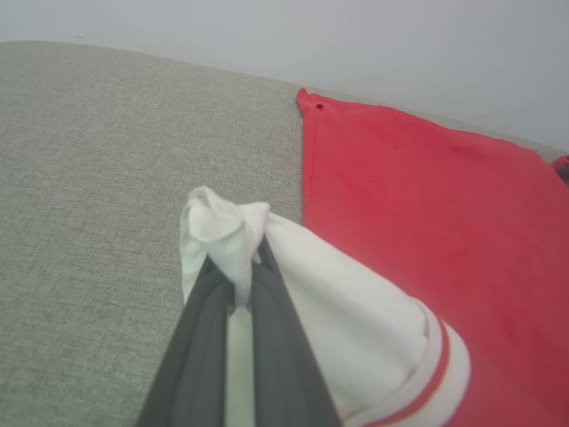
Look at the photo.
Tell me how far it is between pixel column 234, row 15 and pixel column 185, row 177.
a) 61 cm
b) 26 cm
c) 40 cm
c
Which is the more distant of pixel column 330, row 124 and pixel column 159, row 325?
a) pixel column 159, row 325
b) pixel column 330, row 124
b
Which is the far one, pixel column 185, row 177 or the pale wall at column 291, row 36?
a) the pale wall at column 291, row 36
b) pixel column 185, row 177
a
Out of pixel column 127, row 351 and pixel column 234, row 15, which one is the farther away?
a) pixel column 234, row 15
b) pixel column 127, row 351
a
